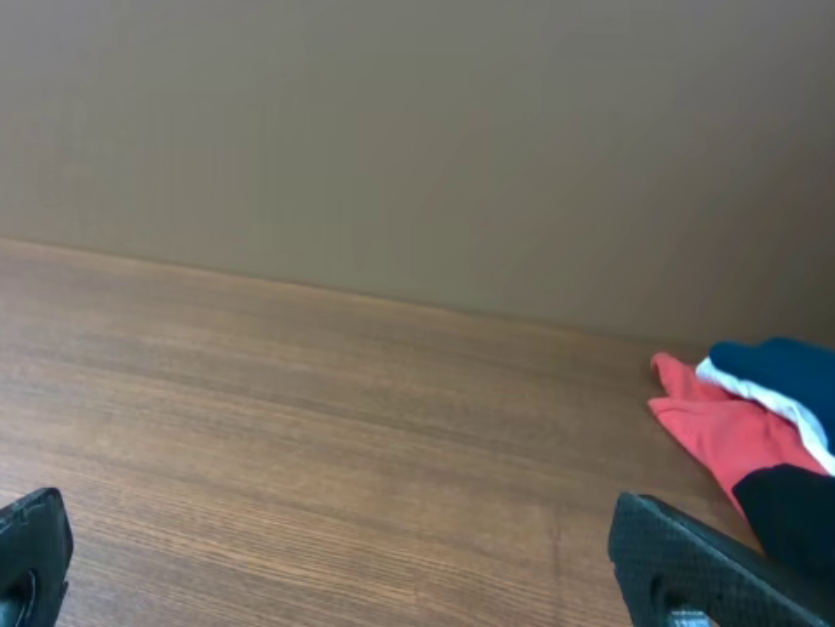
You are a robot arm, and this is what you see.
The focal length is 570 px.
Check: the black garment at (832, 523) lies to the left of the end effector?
no

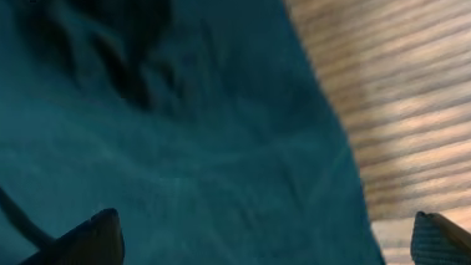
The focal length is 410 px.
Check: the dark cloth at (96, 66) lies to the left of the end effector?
yes

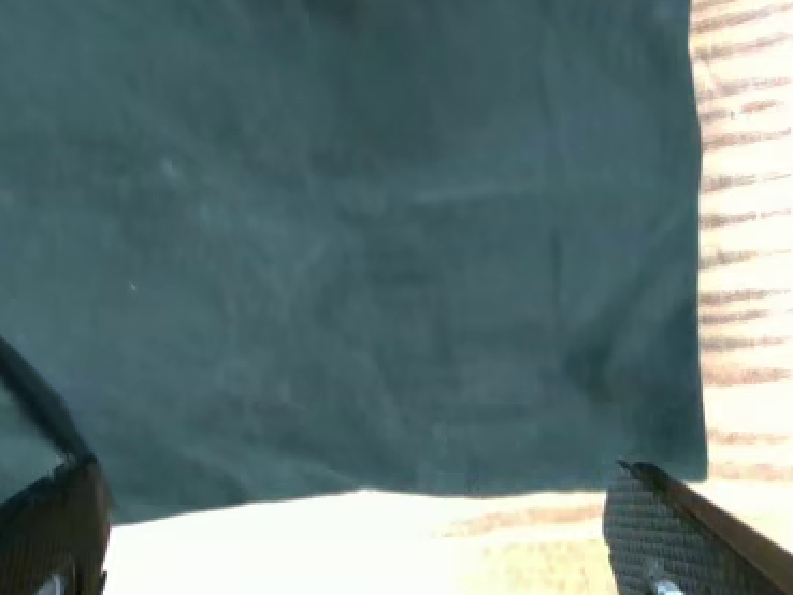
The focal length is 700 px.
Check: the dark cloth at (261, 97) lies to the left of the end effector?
yes

